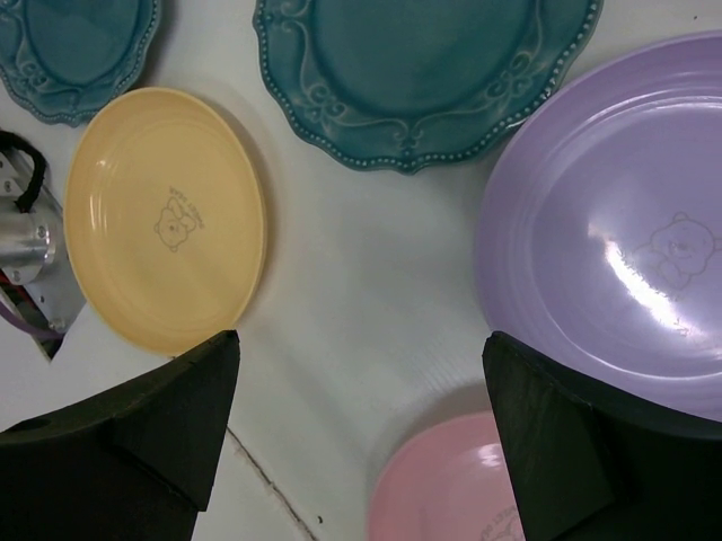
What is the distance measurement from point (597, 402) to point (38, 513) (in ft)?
0.301

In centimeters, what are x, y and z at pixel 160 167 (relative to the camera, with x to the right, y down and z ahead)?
(-16.3, -8.5, 34.5)

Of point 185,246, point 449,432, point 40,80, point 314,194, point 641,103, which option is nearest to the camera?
point 641,103

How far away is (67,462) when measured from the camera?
63mm

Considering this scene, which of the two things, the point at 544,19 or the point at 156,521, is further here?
the point at 544,19

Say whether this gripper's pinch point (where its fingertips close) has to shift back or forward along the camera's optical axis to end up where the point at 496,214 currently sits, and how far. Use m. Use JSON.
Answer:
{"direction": "forward", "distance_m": 0.095}

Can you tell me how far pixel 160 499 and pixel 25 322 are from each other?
1.380ft

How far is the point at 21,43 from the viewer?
15.11 inches

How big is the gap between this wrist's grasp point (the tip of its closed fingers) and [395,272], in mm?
143

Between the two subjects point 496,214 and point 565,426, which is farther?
point 496,214

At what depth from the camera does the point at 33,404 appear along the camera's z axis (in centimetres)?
44.6

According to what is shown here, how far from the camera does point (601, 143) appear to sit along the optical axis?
0.229 meters

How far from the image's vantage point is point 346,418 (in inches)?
12.39

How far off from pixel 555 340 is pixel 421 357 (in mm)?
83

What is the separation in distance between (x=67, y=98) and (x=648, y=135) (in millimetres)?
425

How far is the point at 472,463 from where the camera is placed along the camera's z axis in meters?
0.275

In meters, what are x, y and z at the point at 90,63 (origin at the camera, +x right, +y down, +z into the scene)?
(-0.231, -0.176, 0.363)

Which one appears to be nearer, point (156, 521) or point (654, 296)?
point (156, 521)

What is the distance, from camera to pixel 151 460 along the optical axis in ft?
0.286

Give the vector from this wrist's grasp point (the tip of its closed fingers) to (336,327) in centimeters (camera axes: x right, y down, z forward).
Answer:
(-2.0, 1.4, 16.0)

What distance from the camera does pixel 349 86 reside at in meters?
0.277

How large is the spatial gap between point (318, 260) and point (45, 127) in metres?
0.300

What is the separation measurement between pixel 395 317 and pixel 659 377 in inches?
5.97

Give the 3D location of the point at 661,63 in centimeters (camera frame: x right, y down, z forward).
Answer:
(13.8, -10.1, 20.8)

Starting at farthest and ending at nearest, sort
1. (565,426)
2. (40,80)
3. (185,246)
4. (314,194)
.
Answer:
(40,80) > (185,246) > (314,194) > (565,426)

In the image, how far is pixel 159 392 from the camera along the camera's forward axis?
0.091 meters

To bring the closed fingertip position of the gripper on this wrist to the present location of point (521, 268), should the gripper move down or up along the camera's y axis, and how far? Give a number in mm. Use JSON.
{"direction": "up", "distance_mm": 26}
